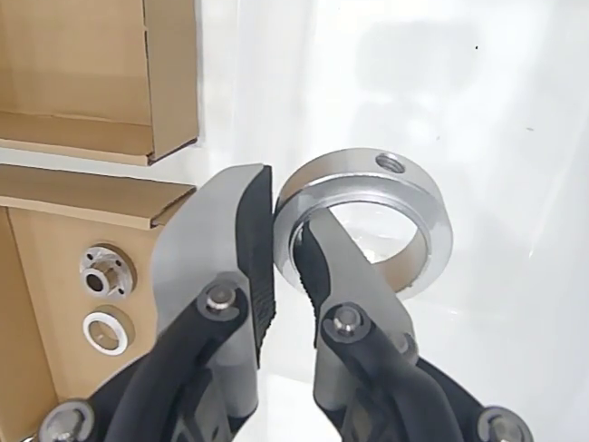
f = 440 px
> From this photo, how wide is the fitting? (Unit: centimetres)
approx. 4.6 centimetres
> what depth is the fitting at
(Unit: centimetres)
approx. 38.5 centimetres
